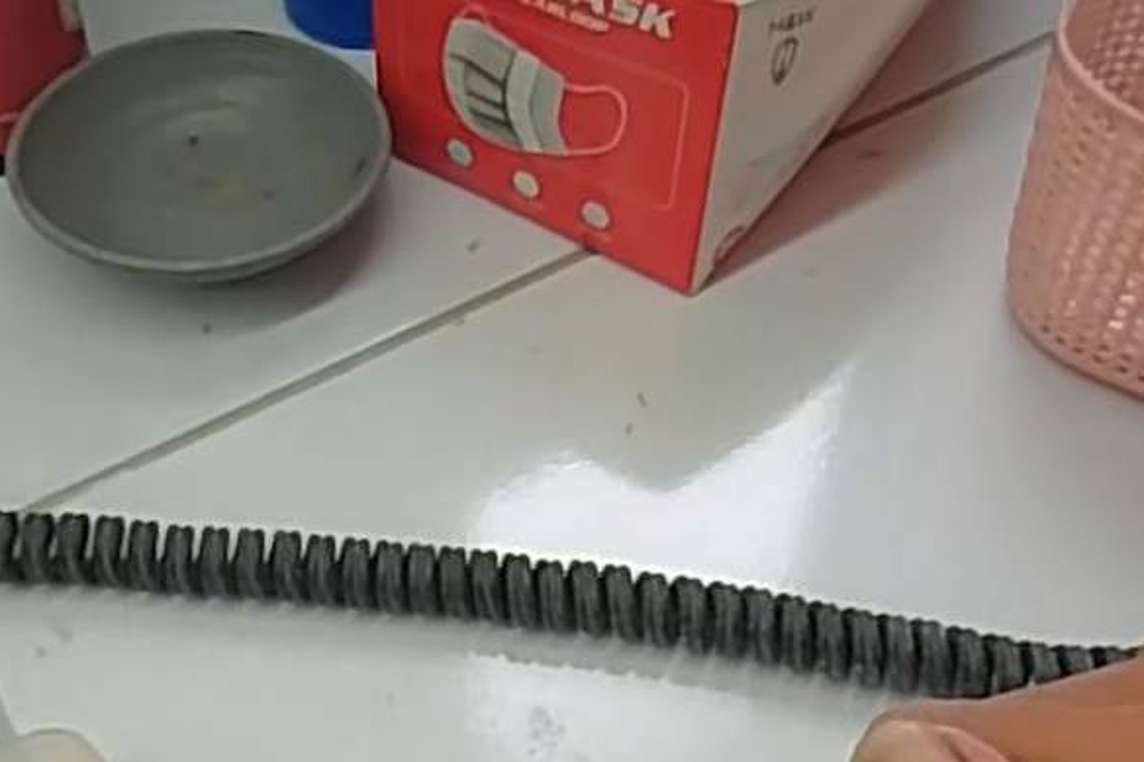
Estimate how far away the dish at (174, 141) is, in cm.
37.1
